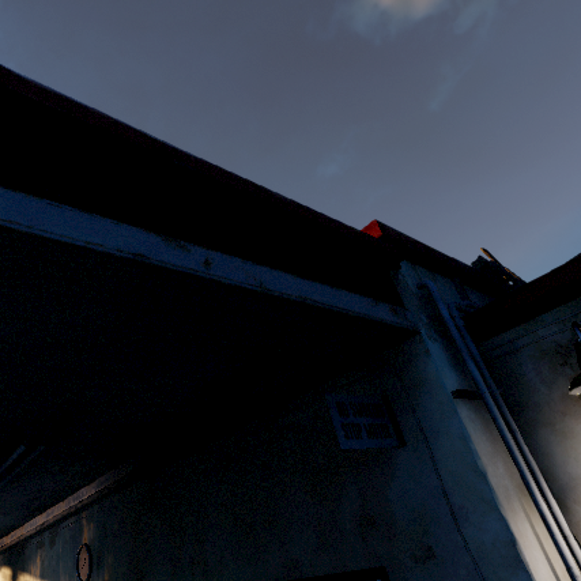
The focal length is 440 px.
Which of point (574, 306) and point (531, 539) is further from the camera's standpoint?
point (574, 306)

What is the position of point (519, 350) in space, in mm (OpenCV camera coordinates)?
(1847, 510, 3861)

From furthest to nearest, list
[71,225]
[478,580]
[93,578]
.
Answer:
[93,578]
[478,580]
[71,225]

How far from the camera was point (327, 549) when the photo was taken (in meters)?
3.65

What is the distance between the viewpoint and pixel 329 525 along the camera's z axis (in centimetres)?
368

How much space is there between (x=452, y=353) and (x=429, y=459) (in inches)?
35.1

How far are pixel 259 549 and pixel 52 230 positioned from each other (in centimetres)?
382

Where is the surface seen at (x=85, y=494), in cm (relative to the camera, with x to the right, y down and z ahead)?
(-342, 339, 668)

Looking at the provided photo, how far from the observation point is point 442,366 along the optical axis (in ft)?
11.2

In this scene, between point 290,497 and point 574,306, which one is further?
point 290,497

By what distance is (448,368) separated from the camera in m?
3.48

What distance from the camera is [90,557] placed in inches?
256

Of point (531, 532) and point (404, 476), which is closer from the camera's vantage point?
point (531, 532)

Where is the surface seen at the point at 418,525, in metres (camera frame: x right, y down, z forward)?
(0.89, 1.69, 3.19)

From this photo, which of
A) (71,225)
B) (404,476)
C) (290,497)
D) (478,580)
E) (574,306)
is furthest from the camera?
(290,497)

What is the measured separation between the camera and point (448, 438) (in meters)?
3.18

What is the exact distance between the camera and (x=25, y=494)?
6.25m

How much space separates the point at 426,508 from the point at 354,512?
0.63m

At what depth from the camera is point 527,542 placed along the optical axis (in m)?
2.87

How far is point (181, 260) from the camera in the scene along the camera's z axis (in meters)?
2.02

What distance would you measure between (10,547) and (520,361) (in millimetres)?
11175

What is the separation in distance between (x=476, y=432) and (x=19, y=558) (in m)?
10.7

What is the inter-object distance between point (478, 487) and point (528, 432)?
97 cm
